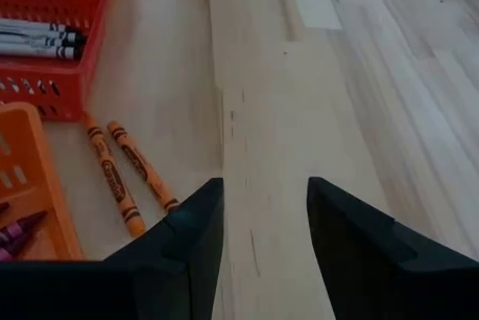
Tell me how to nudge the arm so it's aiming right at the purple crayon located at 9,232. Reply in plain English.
I'd say 0.121m left and 0.050m down.

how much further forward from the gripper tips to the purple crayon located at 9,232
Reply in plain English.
Approximately 0.044m.

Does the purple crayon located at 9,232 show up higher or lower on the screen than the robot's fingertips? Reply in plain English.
The purple crayon located at 9,232 is lower in the picture.

